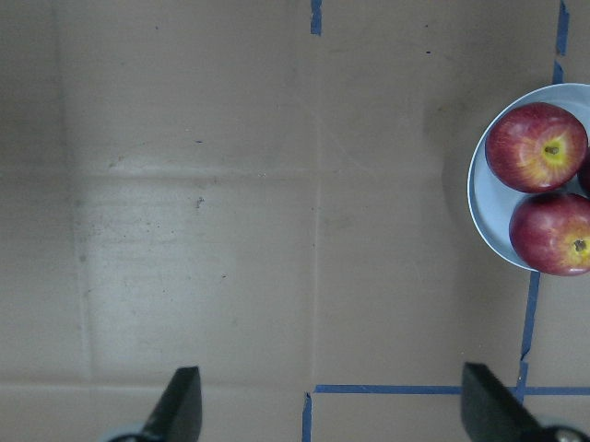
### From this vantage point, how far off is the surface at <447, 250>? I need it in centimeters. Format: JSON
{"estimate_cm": 44.2}

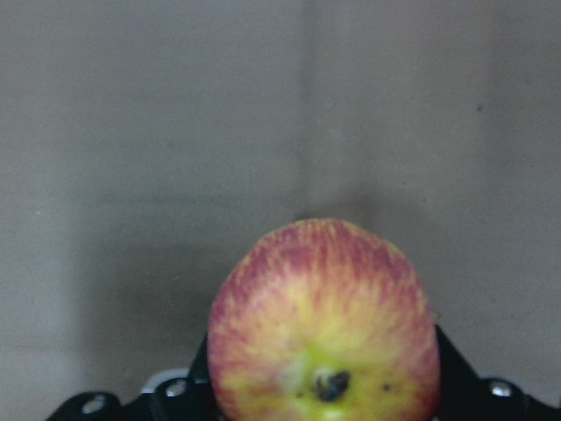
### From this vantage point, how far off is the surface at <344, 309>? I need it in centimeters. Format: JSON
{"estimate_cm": 9.2}

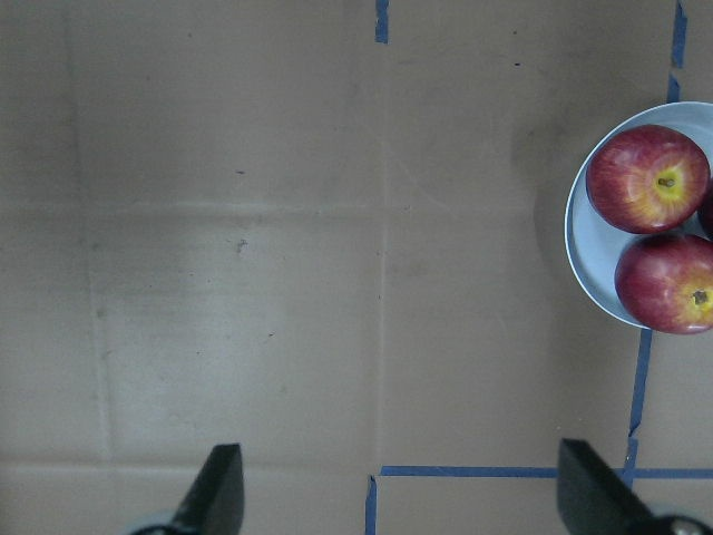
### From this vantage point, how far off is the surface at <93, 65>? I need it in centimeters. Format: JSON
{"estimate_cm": 40.7}

